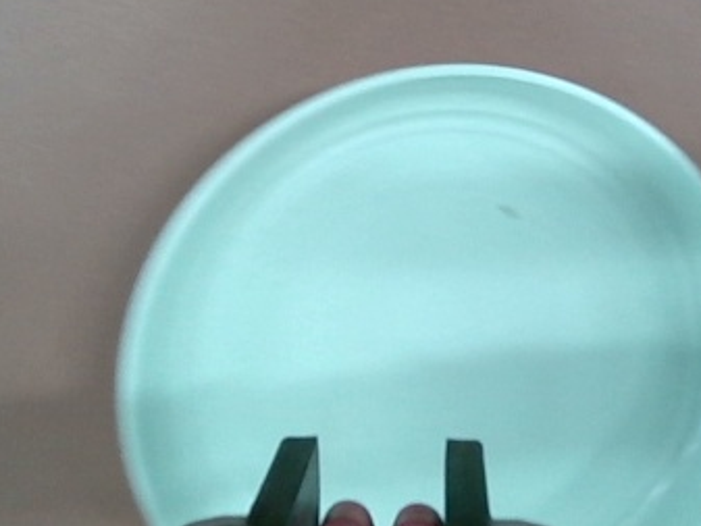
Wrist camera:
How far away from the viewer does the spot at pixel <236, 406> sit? Approx. 26.2 centimeters
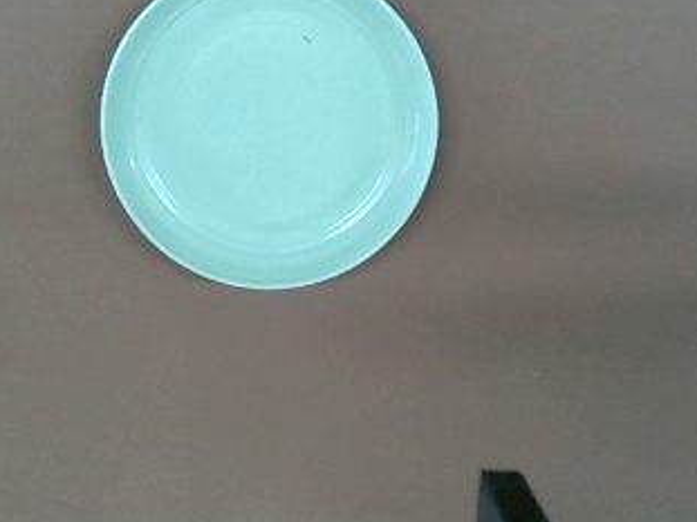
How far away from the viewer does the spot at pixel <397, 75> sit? Approx. 51.0 centimeters
